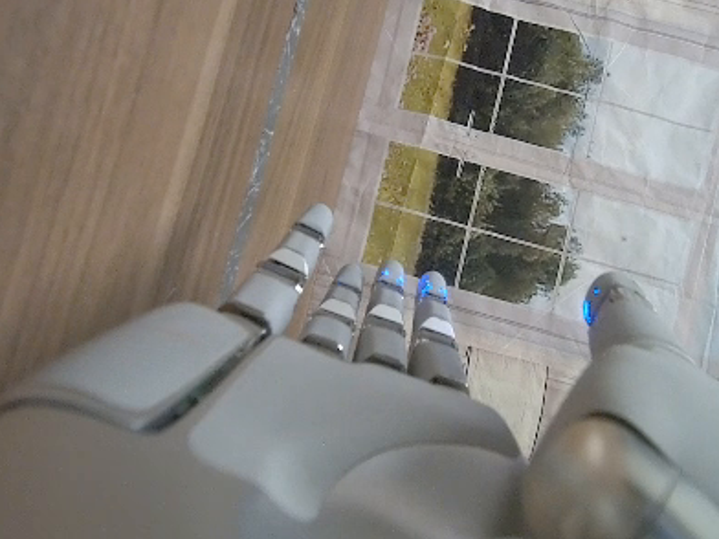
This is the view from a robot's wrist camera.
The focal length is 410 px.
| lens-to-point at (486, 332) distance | 50.7 centimetres |
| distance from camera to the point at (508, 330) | 50.4 centimetres |
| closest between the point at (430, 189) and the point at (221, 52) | The point at (221, 52) |
